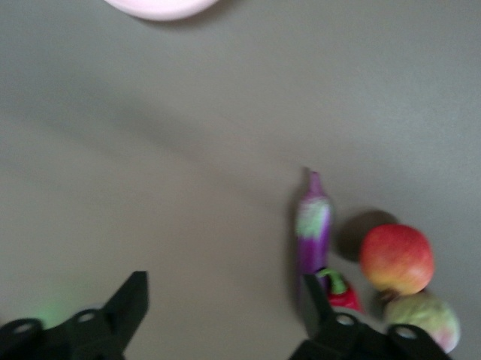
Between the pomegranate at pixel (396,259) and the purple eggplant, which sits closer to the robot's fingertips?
The purple eggplant
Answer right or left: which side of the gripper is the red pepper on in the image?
Right
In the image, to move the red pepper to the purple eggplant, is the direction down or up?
Up
